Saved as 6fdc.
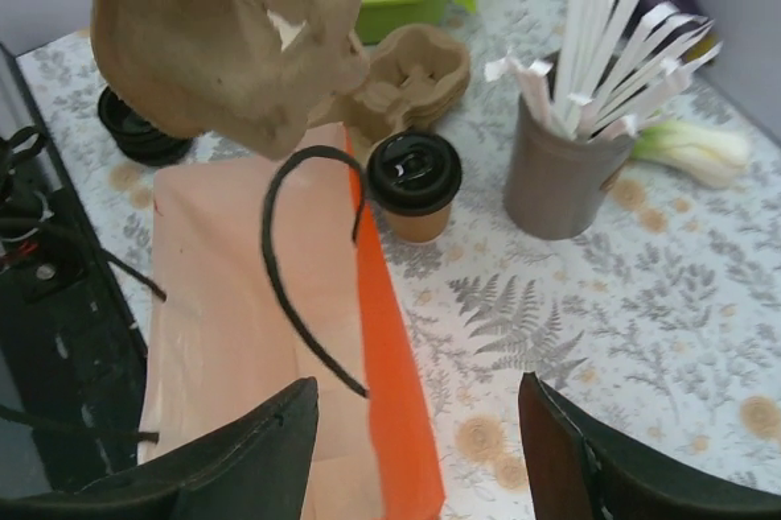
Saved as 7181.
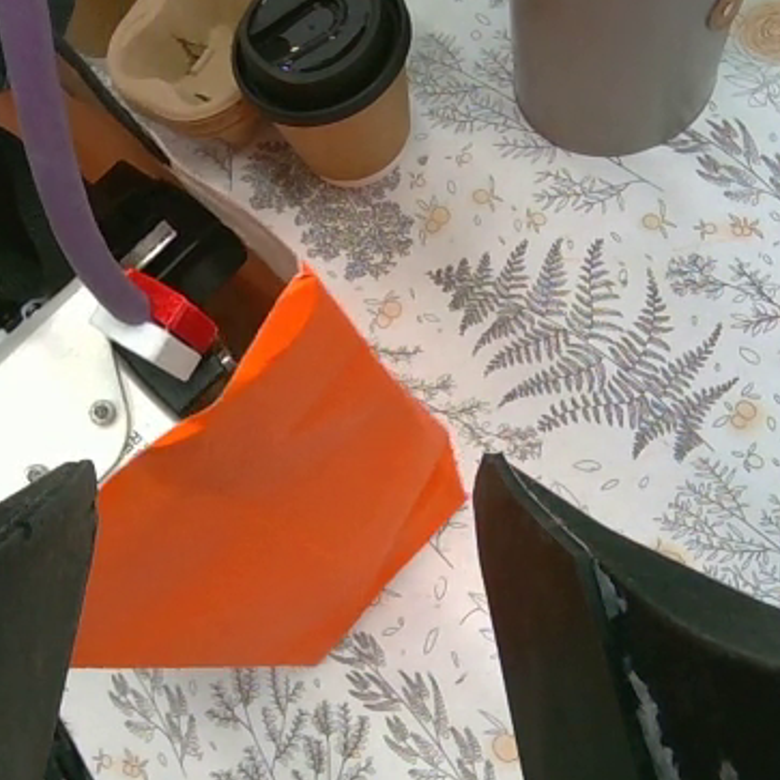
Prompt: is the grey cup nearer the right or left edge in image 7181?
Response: Right

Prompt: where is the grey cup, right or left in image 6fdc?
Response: Right

